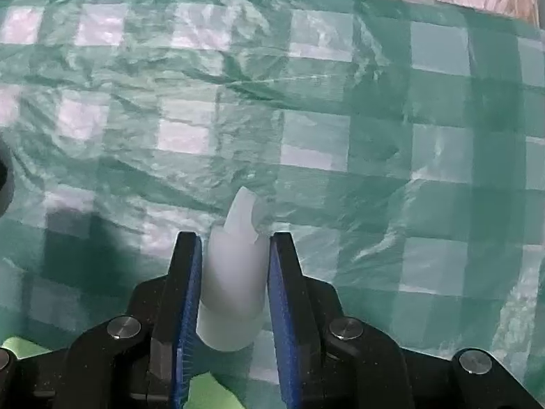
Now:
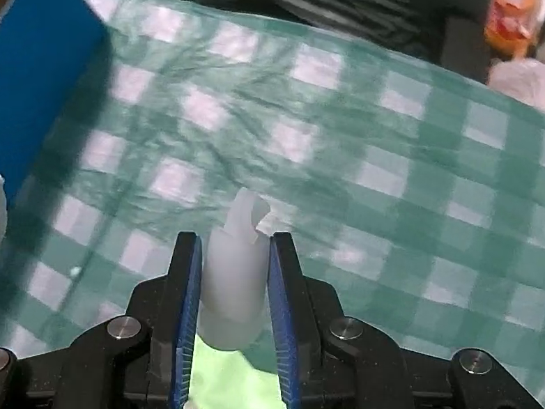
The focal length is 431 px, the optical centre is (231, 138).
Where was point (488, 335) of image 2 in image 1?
[378, 314]
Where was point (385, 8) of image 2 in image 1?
out of view
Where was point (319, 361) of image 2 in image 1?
on the gripper
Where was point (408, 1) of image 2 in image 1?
out of view
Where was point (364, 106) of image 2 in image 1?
[154, 54]
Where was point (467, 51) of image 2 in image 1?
out of view
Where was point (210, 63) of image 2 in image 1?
[1, 55]
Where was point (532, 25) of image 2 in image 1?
out of view
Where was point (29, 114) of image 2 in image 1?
out of view
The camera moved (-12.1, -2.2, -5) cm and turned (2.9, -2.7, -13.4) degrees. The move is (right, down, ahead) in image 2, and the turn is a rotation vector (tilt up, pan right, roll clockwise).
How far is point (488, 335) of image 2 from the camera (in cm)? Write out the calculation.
Same point in image 1: (378, 314)
Lens distortion: too large to triangulate
Estimated depth ≈ 24.0 cm
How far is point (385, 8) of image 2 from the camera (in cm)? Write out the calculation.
Same point in image 1: out of view, so can't triangulate
Estimated depth ≈ 48.6 cm
